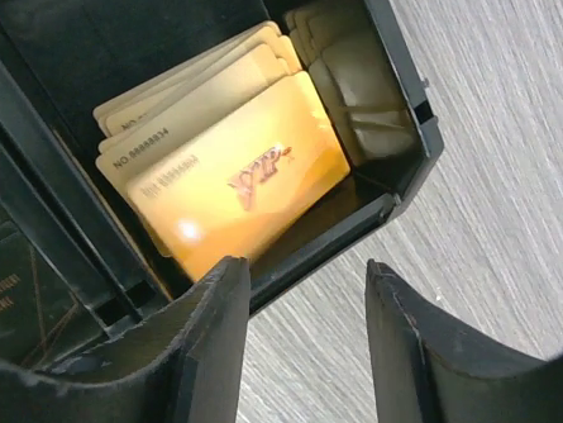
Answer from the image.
Is the distance from the camera to the spot at pixel 224,296 greater than the distance to the spot at pixel 549,127? no
Estimate the camera's range to the black compartment tray at pixel 397,56. Use meters. 0.169
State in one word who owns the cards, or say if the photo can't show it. Unknown
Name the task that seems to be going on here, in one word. Sorting
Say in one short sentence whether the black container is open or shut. The black container is open.
